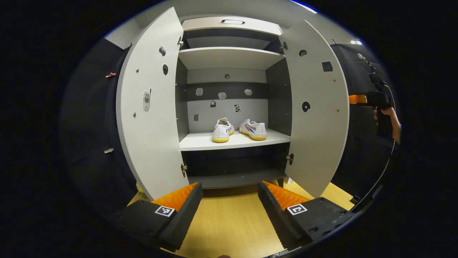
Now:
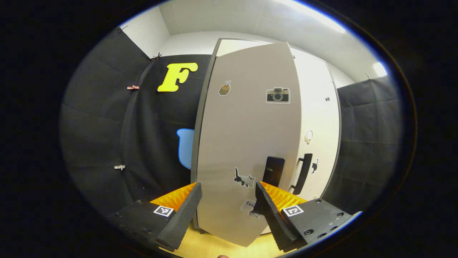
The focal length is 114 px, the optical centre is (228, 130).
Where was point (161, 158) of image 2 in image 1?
hidden
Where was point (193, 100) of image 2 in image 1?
hidden
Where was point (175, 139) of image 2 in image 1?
hidden
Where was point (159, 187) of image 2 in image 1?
hidden
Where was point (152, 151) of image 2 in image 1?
hidden
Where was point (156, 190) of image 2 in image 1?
hidden
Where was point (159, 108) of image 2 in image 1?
hidden
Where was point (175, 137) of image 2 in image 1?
hidden
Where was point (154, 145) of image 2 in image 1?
hidden
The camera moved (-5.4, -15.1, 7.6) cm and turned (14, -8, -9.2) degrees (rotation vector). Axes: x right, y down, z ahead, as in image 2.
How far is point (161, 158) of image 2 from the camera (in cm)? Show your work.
Same point in image 1: hidden, so can't triangulate
Depth by eye ≈ 65.6 cm
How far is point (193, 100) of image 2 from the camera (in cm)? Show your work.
Same point in image 1: hidden, so can't triangulate
Depth by eye ≈ 71.7 cm
